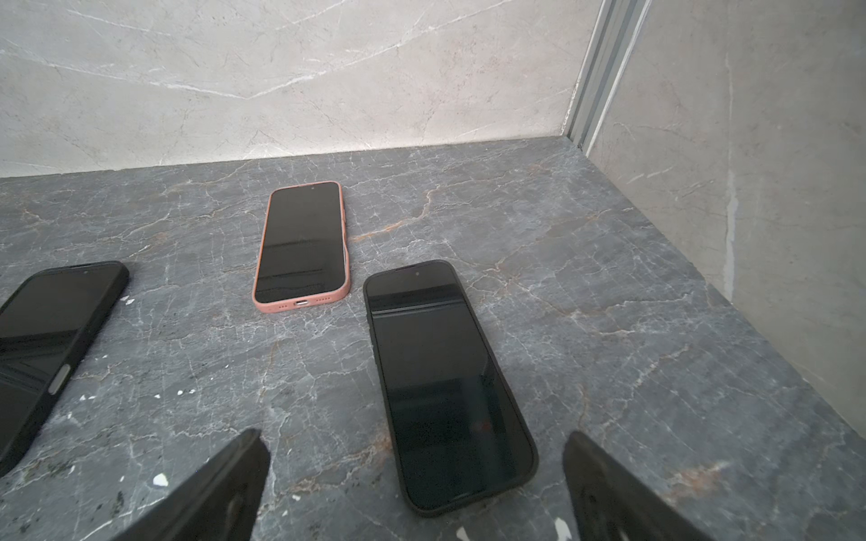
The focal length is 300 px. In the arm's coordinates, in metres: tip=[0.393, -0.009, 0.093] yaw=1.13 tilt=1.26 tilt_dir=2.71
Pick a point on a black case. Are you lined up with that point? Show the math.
Black case: pixel (479, 497)
Where the gripper would land if lowered straight down: (420, 499)
Gap right in the picture ~ 0.029 m
Gap up in the picture ~ 0.000 m
Picture right, in the arm's axes = (cos(yaw), sin(yaw)) = (cos(1.13), sin(1.13)) = (0.427, 0.904)
Picture up, in the arm's axes = (-sin(yaw), cos(yaw)) = (-0.904, 0.427)
Move = gap right * picture right + gap up * picture up = 0.029 * (0.427, 0.904) + 0.000 * (-0.904, 0.427) = (0.012, 0.026) m
New position = tip + move = (0.393, -0.009) + (0.012, 0.026) = (0.405, 0.017) m
Distance to move = sqrt(0.012**2 + 0.026**2) = 0.029 m
Lined up (within 0.02 m)? 0.029 >= 0.02, so no
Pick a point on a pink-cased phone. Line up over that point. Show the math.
Pink-cased phone: pixel (326, 297)
Where the gripper would land if lowered straight down: (420, 499)
Gap right in the picture ~ -0.072 m
Gap up in the picture ~ 0.118 m
Picture right, in the arm's axes = (cos(yaw), sin(yaw)) = (cos(1.13), sin(1.13)) = (0.427, 0.904)
Picture up, in the arm's axes = (-sin(yaw), cos(yaw)) = (-0.904, 0.427)
Move = gap right * picture right + gap up * picture up = -0.072 * (0.427, 0.904) + 0.118 * (-0.904, 0.427) = (-0.137, -0.015) m
New position = tip + move = (0.393, -0.009) + (-0.137, -0.015) = (0.256, -0.024) m
Distance to move = sqrt((-0.137)**2 + (-0.015)**2) = 0.138 m
Lined up before the move (within 0.02 m)? 0.138 >= 0.02, so no
